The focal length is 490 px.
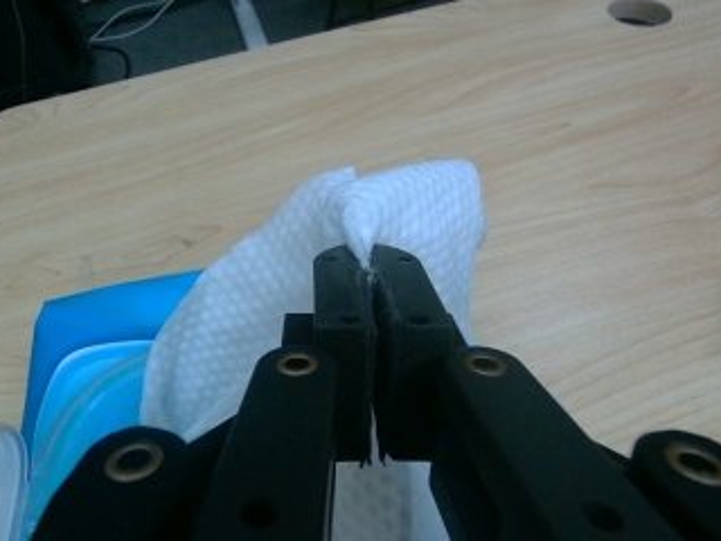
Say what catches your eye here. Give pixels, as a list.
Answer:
- white wipe (273, 276)

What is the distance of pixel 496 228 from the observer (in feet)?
0.97

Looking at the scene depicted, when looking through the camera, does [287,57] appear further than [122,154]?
Yes

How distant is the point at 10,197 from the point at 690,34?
20.95 inches

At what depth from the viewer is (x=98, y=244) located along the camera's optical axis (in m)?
0.29

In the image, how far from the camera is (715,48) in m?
0.40

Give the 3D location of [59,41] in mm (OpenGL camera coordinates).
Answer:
(-801, 611, -1230)

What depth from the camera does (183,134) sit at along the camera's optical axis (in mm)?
354

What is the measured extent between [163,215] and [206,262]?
0.172ft

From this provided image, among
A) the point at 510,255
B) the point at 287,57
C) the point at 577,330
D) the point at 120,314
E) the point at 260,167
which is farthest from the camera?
the point at 287,57

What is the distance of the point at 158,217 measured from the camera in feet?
1.00

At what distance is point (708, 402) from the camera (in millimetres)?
232

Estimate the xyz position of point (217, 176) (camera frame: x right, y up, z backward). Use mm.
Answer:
(-98, 64, -326)

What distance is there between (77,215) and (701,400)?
14.15 inches

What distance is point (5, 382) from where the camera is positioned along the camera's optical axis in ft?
0.78

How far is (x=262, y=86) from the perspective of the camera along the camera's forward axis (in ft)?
1.27

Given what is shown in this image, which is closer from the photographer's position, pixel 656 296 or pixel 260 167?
pixel 656 296

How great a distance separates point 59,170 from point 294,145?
0.556 feet
